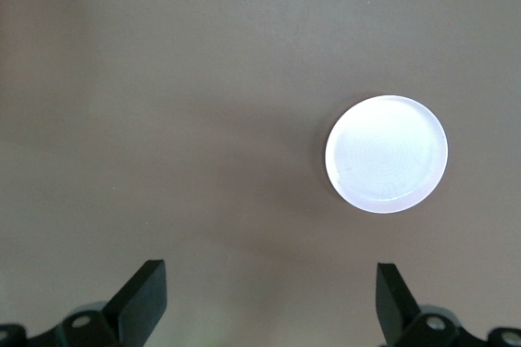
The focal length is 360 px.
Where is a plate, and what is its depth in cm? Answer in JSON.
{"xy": [387, 146], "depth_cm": 55.7}
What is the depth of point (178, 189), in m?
0.58
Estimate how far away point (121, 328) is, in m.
0.11
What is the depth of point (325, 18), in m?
0.52
